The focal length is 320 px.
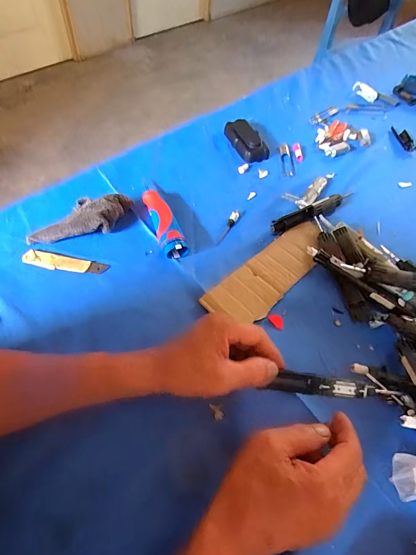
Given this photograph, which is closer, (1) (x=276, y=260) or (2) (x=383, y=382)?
(2) (x=383, y=382)

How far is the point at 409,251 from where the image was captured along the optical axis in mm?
487

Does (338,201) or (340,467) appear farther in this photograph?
(338,201)

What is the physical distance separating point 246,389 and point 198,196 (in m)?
0.309

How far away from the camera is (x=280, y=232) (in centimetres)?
48.5

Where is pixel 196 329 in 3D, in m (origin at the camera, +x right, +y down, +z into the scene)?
(-0.011, 0.050, 0.307)

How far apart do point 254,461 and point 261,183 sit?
16.82 inches

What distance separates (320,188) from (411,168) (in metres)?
0.203

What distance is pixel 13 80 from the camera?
2.086 metres

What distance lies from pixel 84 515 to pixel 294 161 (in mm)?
588

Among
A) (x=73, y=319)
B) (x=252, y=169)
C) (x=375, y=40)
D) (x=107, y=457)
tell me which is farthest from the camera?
(x=375, y=40)

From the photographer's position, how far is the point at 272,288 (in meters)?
0.427

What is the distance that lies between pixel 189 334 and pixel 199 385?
4.7 cm

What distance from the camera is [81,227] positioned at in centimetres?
44.4

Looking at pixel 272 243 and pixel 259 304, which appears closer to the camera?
pixel 259 304

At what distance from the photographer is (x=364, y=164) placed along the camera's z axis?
0.588 meters

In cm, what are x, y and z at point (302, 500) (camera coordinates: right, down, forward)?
(6.9, 16.3, 23.8)

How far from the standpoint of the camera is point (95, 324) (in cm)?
39.3

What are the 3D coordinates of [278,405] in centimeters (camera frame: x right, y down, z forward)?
(7.5, 13.6, 34.5)

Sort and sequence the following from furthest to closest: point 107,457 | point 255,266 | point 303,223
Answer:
point 303,223, point 255,266, point 107,457

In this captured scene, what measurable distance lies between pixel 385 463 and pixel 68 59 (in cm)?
270.8

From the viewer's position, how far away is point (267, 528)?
23.4cm

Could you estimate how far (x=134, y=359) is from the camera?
0.304 meters
